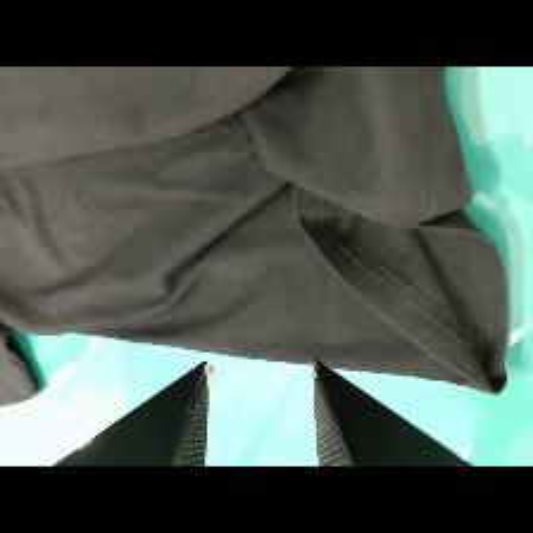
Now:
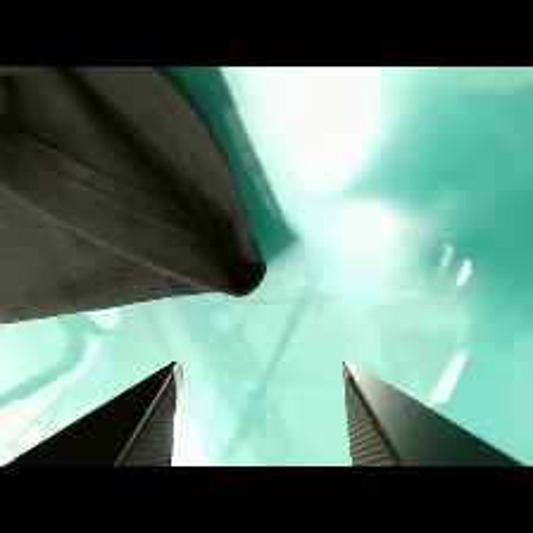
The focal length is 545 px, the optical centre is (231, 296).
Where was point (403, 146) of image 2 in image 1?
out of view
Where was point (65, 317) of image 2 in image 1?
[251, 362]
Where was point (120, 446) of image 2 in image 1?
on the gripper
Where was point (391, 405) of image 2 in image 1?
on the gripper
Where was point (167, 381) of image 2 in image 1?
on the gripper
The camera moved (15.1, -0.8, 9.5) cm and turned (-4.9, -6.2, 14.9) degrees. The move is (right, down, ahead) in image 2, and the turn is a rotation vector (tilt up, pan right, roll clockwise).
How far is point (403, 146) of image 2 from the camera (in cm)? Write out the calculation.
Match in image 1: out of view, so can't triangulate
Estimated depth ≈ 16.4 cm
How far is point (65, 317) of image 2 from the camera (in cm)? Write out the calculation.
Match in image 1: (251, 362)
Lens distortion: small
Without the rotation = (251, 362) rotated by (4.9, 6.2, -14.9) degrees = (320, 301)
Shift in x = 320 - 65 = 255 px
Pixels from centre = 320 - 231 = 89 px
Depth = (focal length * move right - pixels from centre * move ahead) / shift = (545 * 15.1 - 89 * 9.5) / 255 = (8229.5 - 845.5) / 255 = 7384 / 255 = 29.0 cm
